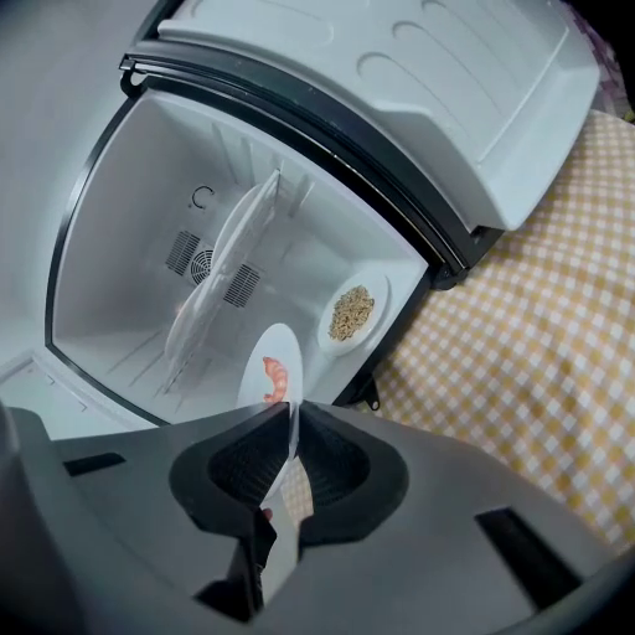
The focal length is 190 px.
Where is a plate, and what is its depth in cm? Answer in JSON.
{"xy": [373, 280], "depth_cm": 27.5}
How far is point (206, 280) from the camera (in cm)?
20.9
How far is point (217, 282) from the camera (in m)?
0.219
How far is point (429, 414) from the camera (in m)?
0.167
